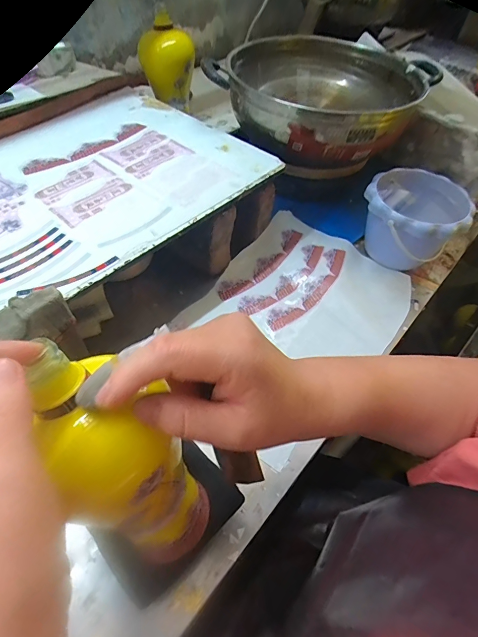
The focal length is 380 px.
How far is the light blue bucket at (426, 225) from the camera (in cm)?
65.0
